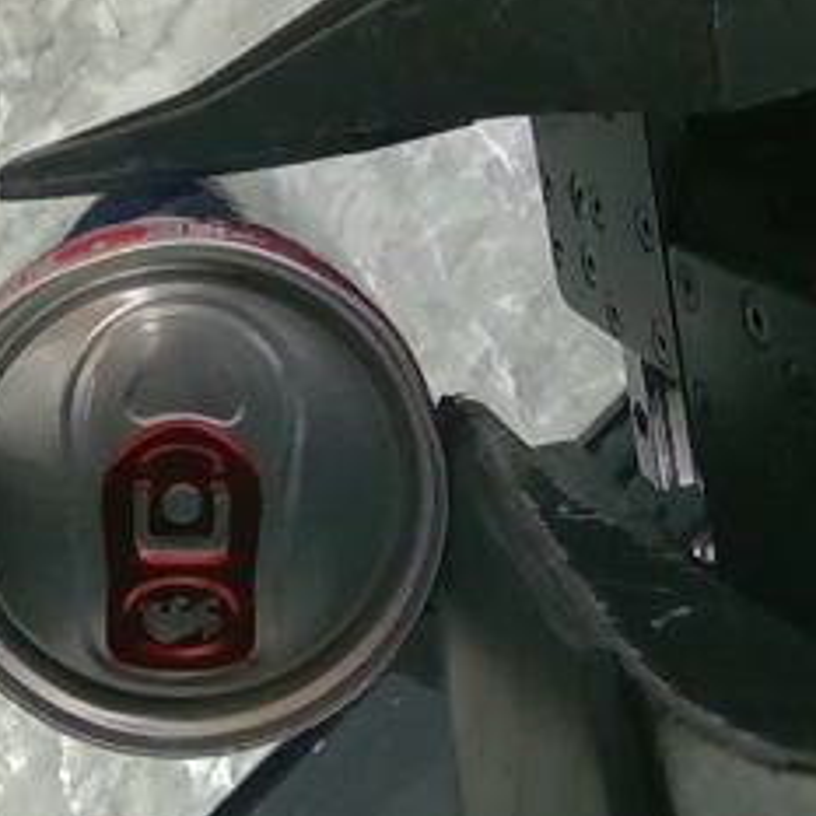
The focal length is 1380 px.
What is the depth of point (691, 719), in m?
0.06
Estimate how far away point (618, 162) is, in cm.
17.6
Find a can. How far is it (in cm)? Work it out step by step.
Location: (176, 446)
Opposite edges: (40, 713), (325, 264)
Size in the image = √((325 - 40)² + (713 - 264)²) = 532 px
Physical size ≈ 5.1 cm
Distance from the camera = focal length × physical size / size in the image = 1380 × 5.1 / 532 = 13.2 cm
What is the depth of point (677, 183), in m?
0.17
